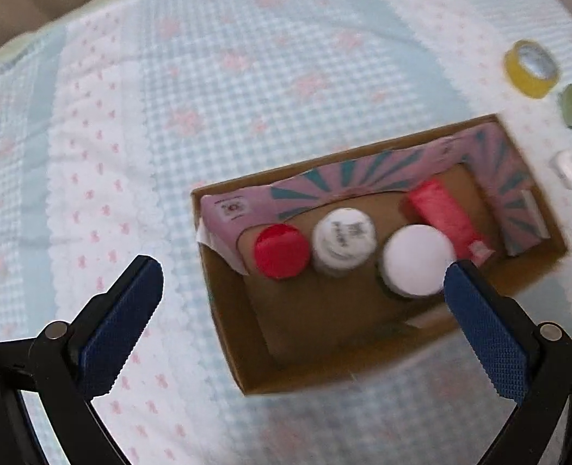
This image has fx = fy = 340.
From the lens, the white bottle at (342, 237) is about 250 millimeters away.
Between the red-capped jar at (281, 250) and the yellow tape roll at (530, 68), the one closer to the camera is the red-capped jar.
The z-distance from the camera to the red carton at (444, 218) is 306 millimeters.
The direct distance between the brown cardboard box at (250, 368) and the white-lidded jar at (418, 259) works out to 173 millimeters.
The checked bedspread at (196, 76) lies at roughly 417 millimeters from the camera.
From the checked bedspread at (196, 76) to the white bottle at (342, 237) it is 321 millimeters.
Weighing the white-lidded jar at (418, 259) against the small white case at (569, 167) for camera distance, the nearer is the white-lidded jar.
